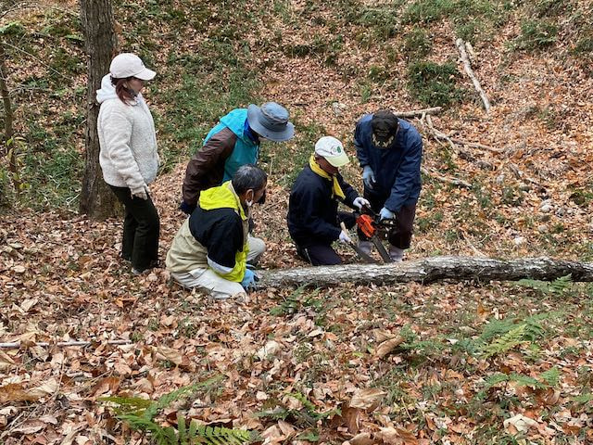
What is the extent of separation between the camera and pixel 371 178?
676 cm

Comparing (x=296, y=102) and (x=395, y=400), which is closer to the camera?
(x=395, y=400)

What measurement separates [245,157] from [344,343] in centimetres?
250

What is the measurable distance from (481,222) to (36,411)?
7828mm

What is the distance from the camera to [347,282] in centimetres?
559

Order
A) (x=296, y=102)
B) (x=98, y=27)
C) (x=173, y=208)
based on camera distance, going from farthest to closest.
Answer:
1. (x=296, y=102)
2. (x=173, y=208)
3. (x=98, y=27)

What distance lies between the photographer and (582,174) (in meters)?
9.45

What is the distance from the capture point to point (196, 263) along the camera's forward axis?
5113 millimetres

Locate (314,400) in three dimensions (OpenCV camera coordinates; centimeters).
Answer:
(13, 127, 334)

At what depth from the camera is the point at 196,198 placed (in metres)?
5.59

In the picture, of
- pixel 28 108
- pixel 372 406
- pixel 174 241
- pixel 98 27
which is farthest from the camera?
pixel 28 108

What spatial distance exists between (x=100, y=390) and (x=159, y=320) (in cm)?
129

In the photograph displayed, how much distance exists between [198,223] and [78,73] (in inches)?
383

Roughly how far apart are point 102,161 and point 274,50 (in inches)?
434

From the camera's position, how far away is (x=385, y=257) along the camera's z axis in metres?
6.42

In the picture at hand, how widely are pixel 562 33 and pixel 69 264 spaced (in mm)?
13135

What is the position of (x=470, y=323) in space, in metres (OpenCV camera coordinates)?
(1.71, 0.99, 4.63)

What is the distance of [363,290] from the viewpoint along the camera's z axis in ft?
18.0

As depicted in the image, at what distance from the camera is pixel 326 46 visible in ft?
48.8

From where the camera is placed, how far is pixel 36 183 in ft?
31.0

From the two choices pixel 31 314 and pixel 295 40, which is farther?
pixel 295 40

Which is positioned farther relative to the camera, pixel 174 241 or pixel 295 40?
pixel 295 40

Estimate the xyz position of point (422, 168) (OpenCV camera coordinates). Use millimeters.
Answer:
(2734, -1180, 10227)
